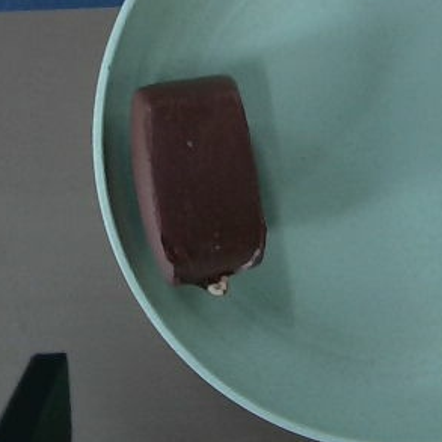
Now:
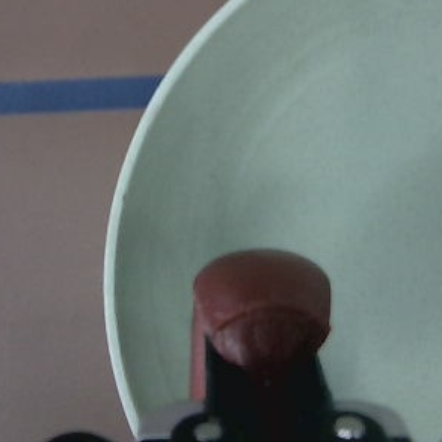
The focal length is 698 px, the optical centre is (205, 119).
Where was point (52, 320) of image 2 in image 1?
[51, 179]
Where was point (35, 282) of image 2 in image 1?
[37, 148]
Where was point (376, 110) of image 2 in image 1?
[315, 8]
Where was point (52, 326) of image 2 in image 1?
[51, 183]
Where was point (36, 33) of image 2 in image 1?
out of view
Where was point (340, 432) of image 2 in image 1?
on the gripper
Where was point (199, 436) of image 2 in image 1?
on the gripper
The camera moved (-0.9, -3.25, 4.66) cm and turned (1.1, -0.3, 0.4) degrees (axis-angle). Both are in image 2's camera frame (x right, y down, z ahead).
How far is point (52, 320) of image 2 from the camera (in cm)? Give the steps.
In image 1: (51, 179)
Lens distortion: small
Without the rotation = (51, 179) rotated by (-1.1, 0.3, -0.4) degrees = (55, 194)
Disparity in y = 194 - 320 = -126 px
Pixels from centre = 194 - 119 = 75 px
Depth = (focal length · move down - pixels from centre · move ahead) / disparity = (698 · (-3.25) - 75 · 4.66) / (-126) = (-2268.5 - 349.5) / (-126) = -2618 / (-126) = 20.8 cm
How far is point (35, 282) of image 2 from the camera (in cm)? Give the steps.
In image 1: (37, 148)
Lens distortion: small
Without the rotation = (37, 148) rotated by (-1.1, 0.3, -0.4) degrees = (41, 163)
Disparity in y = 163 - 282 = -119 px
Pixels from centre = 163 - 119 = 44 px
Depth = (focal length · move down - pixels from centre · move ahead) / disparity = (698 · (-3.25) - 44 · 4.66) / (-119) = (-2268.5 - 205.04) / (-119) = -2473.54 / (-119) = 20.8 cm
